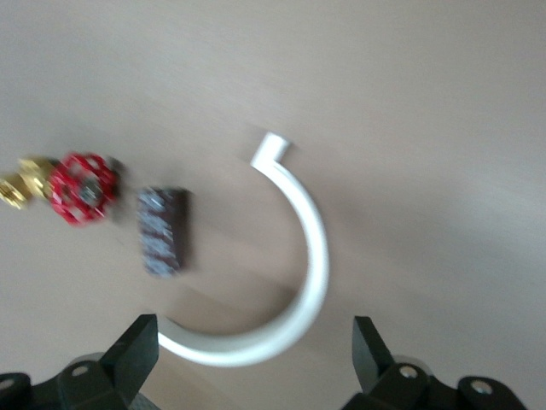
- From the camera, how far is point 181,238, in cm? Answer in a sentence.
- Along the camera's viewing axis, point 181,238 is 25 centimeters out.
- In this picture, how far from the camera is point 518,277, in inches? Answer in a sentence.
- The range from the camera to point 518,277 is 9 inches.
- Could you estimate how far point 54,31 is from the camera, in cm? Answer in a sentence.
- The camera sees point 54,31 at a depth of 24 centimeters.
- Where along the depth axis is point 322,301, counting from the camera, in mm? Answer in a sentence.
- Along the camera's viewing axis, point 322,301 is 255 millimeters out.
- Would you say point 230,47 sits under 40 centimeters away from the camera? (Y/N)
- Y
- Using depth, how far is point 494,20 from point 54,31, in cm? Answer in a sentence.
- In the real scene, point 494,20 and point 54,31 are separated by 30 centimeters, point to point.
